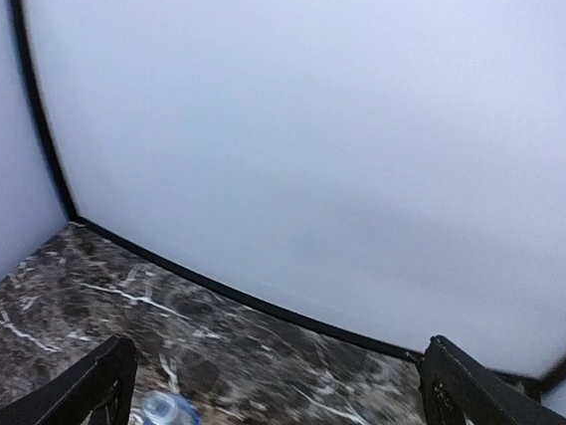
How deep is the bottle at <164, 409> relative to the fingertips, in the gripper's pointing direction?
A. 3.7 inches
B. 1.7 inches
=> A
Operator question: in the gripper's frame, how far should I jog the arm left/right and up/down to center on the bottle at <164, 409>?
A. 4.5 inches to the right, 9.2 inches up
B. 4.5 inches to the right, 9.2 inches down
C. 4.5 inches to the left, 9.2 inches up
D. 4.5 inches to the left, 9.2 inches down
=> D
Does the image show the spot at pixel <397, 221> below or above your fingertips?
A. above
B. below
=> A
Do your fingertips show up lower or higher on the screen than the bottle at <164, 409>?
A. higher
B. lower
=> A
